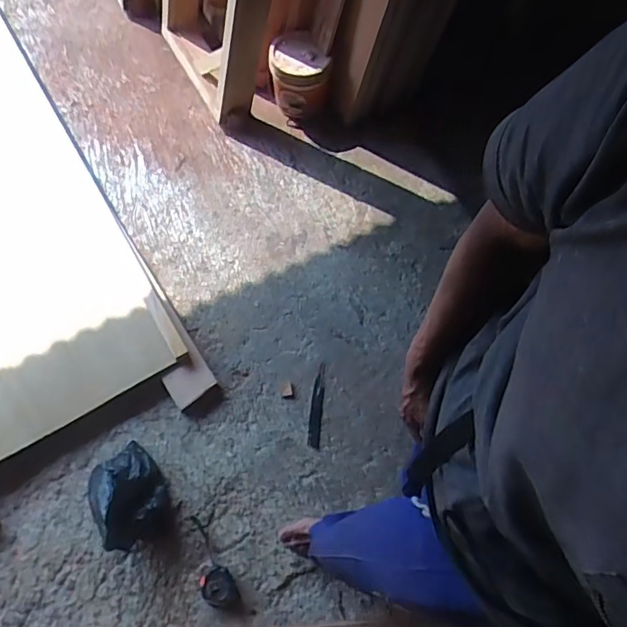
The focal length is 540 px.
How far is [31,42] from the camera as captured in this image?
72.77 inches

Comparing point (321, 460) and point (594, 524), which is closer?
point (594, 524)

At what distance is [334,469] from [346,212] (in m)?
0.775

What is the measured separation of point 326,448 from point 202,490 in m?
0.327

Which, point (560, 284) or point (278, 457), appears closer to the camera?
point (560, 284)

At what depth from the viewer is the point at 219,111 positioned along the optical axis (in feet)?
5.774

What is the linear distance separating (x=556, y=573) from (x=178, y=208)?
4.804ft

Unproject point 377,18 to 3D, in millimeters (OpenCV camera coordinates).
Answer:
(212, -974, 1768)

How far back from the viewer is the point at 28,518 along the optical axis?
51.58 inches

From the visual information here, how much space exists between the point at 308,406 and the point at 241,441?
7.68 inches

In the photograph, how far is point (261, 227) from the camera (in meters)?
1.625

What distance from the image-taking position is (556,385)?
30.8 centimetres

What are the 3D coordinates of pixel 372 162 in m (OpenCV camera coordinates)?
(0.195, -0.498, 1.763)

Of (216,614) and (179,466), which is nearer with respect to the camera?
(216,614)

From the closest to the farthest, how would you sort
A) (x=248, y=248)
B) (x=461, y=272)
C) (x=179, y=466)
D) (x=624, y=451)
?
(x=624, y=451) → (x=461, y=272) → (x=179, y=466) → (x=248, y=248)

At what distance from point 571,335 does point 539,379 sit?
0.043 meters

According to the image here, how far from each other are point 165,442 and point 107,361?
264 millimetres

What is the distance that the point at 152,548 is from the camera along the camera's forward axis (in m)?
1.272

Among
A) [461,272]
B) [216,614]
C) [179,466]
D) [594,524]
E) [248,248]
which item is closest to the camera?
[594,524]

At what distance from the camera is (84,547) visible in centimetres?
128.0

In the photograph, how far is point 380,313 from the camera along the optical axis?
1.539 metres

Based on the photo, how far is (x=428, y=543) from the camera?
2.180ft

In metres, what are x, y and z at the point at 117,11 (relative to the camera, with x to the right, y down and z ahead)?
(-0.699, -1.080, 1.911)
